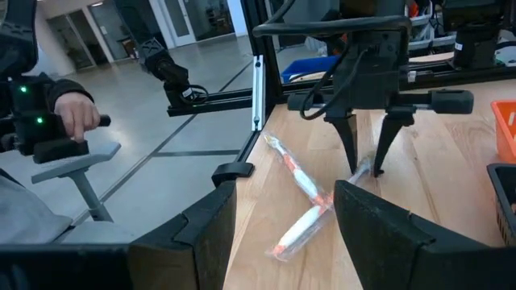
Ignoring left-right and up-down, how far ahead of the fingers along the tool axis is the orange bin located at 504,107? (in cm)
17.2
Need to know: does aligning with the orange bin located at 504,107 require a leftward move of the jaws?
No.
